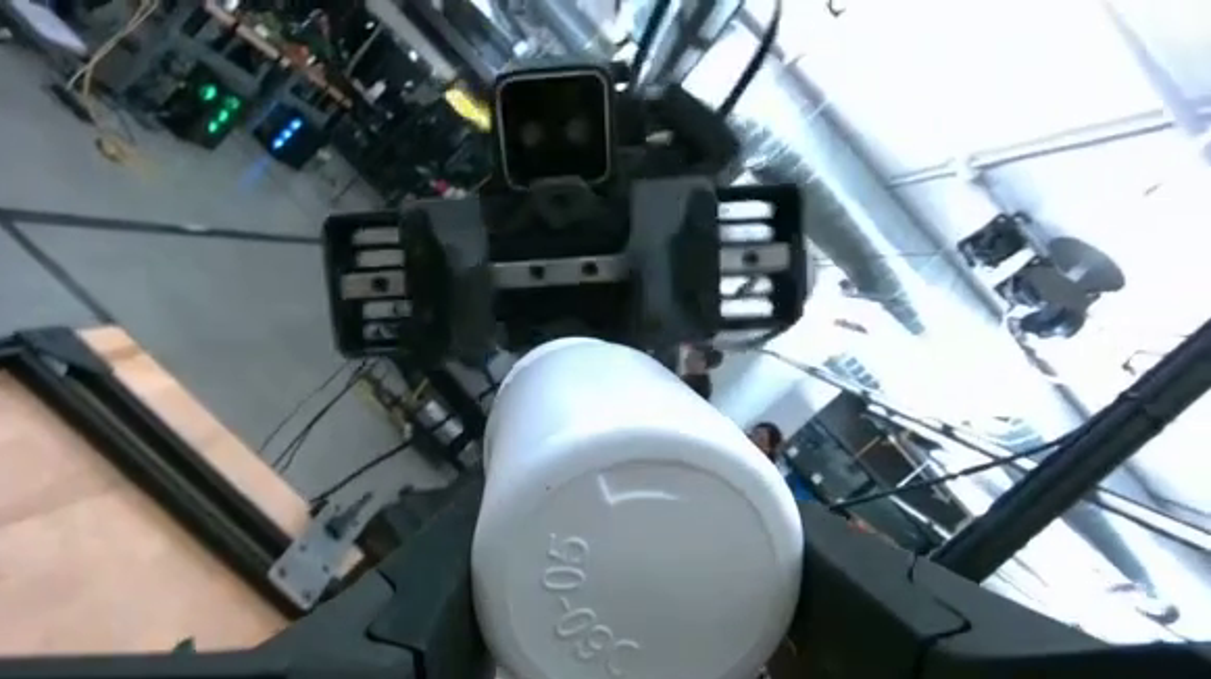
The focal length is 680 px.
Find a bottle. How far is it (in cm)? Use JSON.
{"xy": [634, 536], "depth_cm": 7.8}
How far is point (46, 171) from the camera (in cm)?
266.6
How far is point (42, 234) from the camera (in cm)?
234.3
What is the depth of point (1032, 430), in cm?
405.1
